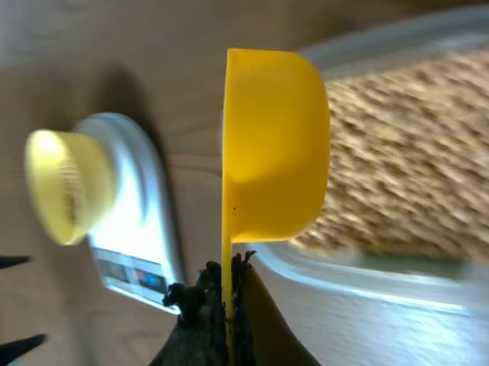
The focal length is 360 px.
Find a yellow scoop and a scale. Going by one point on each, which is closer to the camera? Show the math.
Yellow scoop: pixel (276, 116), depth ~ 10.3 cm
Scale: pixel (129, 238), depth ~ 39.5 cm
Compare the depths: 10.3 < 39.5
Closer to the camera: yellow scoop
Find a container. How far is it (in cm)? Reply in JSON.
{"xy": [467, 288], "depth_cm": 14.7}
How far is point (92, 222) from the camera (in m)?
0.354
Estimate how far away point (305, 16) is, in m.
0.239
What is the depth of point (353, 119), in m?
0.189
